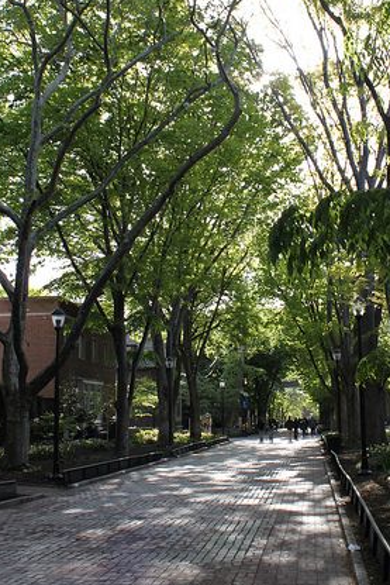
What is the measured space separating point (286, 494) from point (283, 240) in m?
13.7

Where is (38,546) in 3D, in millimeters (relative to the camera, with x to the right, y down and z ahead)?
(-2167, 3515, 11380)

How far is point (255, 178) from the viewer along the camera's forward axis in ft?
99.4

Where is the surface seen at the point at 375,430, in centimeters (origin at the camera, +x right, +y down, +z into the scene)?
(547, 418, 2436)

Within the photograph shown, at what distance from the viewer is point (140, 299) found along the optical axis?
29913mm

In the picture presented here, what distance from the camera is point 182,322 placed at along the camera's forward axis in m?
39.6

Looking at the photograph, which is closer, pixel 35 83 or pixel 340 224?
pixel 340 224

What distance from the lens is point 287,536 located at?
12.4 metres

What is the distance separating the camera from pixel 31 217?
66.8 ft

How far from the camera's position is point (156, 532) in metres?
12.7

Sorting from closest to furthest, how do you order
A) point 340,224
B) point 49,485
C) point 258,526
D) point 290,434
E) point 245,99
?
point 340,224 < point 258,526 < point 49,485 < point 245,99 < point 290,434

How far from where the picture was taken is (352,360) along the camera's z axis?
1273 inches

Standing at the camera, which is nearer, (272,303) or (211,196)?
(211,196)

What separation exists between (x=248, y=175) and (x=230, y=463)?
11.1 m

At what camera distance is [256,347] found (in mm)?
73161

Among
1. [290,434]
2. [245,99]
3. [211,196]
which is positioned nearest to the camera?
[245,99]

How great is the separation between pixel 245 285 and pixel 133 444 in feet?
37.3

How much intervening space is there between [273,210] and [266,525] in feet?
67.3

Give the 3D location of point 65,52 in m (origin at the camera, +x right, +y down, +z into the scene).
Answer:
(-3.39, -6.27, 20.85)

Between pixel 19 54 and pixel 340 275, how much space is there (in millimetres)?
12194

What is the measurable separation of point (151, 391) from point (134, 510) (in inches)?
1689

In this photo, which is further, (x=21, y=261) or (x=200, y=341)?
(x=200, y=341)

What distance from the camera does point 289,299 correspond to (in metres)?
39.1
